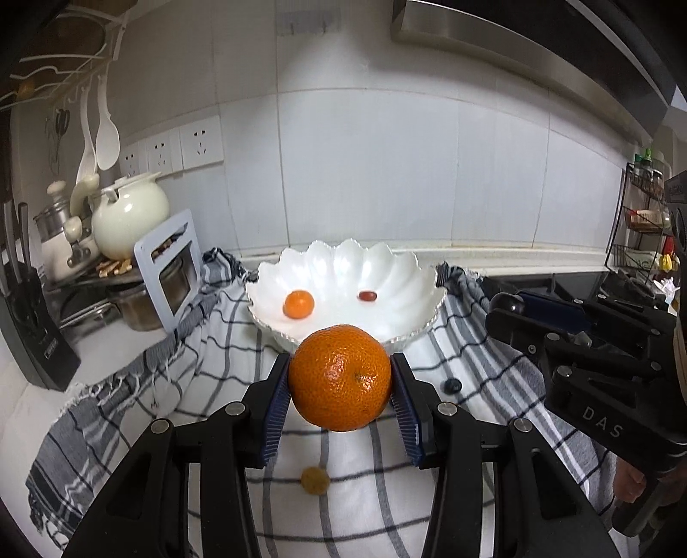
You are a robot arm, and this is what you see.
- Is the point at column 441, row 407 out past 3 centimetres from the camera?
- Yes
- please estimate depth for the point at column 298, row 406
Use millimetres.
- Maybe 98 millimetres.
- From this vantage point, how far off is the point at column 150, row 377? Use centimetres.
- About 29.0 centimetres.
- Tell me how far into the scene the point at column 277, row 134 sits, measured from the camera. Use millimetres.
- Close to 395 millimetres.
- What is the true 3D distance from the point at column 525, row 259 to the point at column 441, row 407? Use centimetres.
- It comes to 64.8 centimetres.
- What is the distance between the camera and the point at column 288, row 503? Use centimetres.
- Around 17.7 centimetres.
